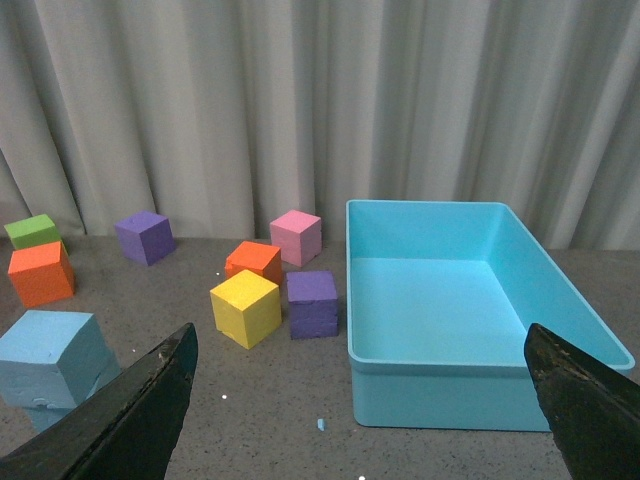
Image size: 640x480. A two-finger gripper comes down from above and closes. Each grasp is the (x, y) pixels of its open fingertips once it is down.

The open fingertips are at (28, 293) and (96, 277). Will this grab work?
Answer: No

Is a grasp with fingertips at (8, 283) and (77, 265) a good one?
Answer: Yes

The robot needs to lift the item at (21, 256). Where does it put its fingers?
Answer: [[9, 281], [76, 266]]

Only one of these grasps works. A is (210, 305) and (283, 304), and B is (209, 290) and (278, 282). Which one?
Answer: A

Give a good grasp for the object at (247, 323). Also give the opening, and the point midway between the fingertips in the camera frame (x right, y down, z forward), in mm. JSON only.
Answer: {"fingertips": [[208, 314], [283, 303]], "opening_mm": 90, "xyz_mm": [-91, 78, 487]}

